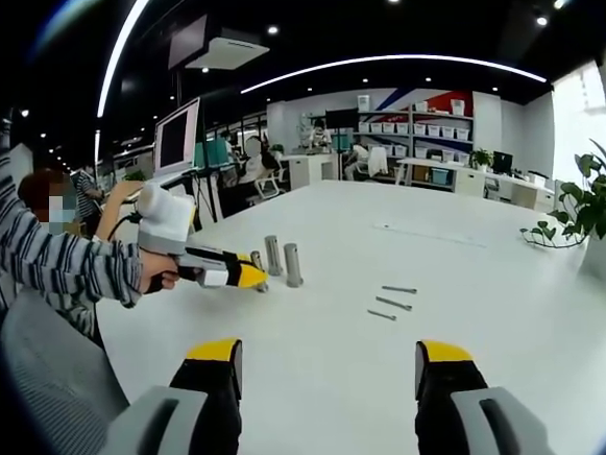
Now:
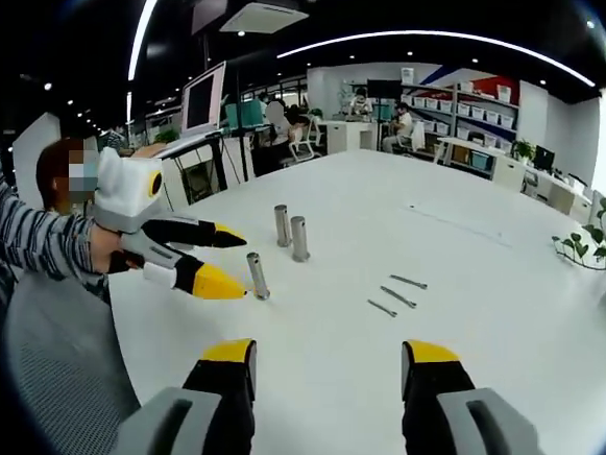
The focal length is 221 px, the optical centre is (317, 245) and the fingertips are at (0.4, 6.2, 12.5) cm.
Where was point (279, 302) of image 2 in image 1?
[279, 322]
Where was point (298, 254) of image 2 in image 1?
[292, 280]
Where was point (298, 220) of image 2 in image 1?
[291, 247]
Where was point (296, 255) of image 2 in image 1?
[290, 281]
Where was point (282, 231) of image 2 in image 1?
[272, 260]
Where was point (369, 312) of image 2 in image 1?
[369, 320]
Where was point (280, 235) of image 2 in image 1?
[270, 265]
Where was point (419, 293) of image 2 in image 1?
[411, 298]
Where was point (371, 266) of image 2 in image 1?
[361, 282]
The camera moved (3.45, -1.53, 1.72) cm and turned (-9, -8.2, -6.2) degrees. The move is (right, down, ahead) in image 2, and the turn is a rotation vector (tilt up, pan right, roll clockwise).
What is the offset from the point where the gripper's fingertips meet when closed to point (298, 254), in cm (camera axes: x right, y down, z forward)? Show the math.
In image 1: (292, 280)
Lens distortion: small
Without the rotation = (292, 280) rotated by (9, 8.2, 6.2) degrees = (322, 244)
Disparity in x = 322 − 298 = 24 px
Pixels from centre = 322 − 317 = 5 px
Depth = (focal length × move right − pixels from centre × move ahead) ÷ disparity = (221 × 3.45 − 5 × 1.72) ÷ 24 = (762.45 − 8.6) ÷ 24 = 753.85 ÷ 24 = 31.4 cm
Right of the camera = (x − centre x) × depth ÷ focal length = (298 − 317) × 31.4 ÷ 221 = -2.7 cm
Down from the camera = (y − centre y) × depth ÷ focal length = (254 − 245) × 31.4 ÷ 221 = 1.3 cm
Offset = (right, down, depth) − fingertips = (-2.7, 1.3, 31.4) − (0.4, 6.2, 12.5) = (-3.1, -4.9, 18.9) cm
Between the fingers? no
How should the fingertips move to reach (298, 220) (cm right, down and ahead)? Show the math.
In image 1: (291, 247)
Lens distortion: small
Without the rotation = (291, 247) rotated by (9, 8.2, 6.2) degrees = (324, 211)
Disparity in x = 324 − 298 = 26 px
Pixels from centre = 324 − 317 = 7 px
Depth = (focal length × move right − pixels from centre × move ahead) ÷ disparity = (221 × 3.45 − 7 × 1.72) ÷ 26 = (762.45 − 12.04) ÷ 26 = 750.41 ÷ 26 = 28.9 cm
Right of the camera = (x − centre x) × depth ÷ focal length = (298 − 317) × 28.9 ÷ 221 = -2.5 cm
Down from the camera = (y − centre y) × depth ÷ focal length = (220 − 245) × 28.9 ÷ 221 = -3.3 cm
Offset = (right, down, depth) − fingertips = (-2.5, -3.3, 28.9) − (0.4, 6.2, 12.5) = (-2.9, -9.5, 16.4) cm
Between the fingers? no
